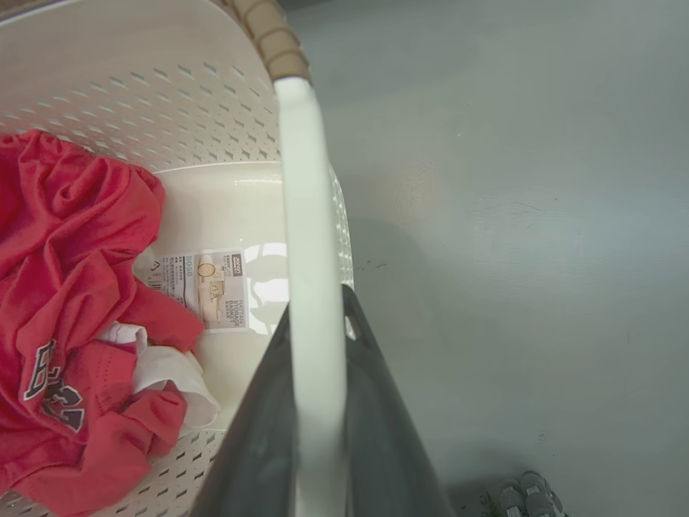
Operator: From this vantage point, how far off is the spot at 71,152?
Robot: 19 centimetres.
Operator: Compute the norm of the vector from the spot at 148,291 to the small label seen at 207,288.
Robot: 4 centimetres.
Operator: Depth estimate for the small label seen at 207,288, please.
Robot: 24 centimetres.
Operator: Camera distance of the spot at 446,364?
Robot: 35 centimetres.
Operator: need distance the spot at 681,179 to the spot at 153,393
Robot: 42 centimetres.
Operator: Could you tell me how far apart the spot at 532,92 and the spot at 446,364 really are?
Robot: 26 centimetres.
